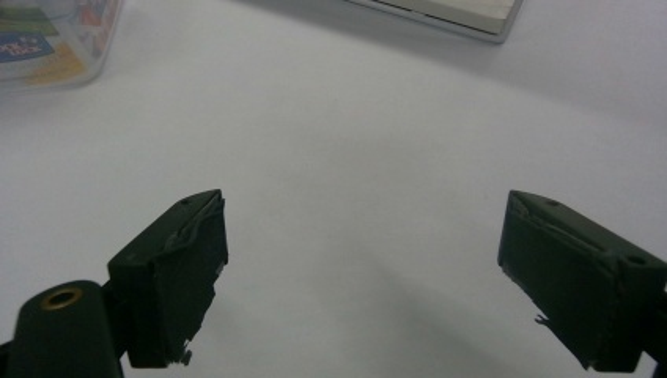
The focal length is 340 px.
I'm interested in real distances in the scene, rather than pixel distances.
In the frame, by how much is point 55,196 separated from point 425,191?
16.9 cm

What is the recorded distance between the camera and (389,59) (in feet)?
0.690

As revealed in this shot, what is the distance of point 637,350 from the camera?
6.3 cm

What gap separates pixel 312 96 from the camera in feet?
0.628

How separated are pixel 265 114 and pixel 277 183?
46 millimetres

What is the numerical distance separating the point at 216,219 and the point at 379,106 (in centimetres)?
12.6

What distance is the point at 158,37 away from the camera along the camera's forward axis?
0.223 metres

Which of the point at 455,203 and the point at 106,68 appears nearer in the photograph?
the point at 455,203

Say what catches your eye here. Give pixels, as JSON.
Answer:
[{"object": "container", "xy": [55, 35]}]

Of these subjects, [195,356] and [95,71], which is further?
[95,71]

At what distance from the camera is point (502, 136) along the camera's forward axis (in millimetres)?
176

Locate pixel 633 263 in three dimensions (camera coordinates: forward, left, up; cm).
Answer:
(6.0, -5.3, -1.3)

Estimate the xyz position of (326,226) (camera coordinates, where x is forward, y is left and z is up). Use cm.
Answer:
(14.7, 0.3, -1.6)

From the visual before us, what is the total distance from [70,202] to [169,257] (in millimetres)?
123

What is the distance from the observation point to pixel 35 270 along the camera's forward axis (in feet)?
0.449

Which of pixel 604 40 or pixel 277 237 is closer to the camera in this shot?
pixel 277 237

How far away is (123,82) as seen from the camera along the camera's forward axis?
198mm

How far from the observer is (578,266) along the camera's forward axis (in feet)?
0.224
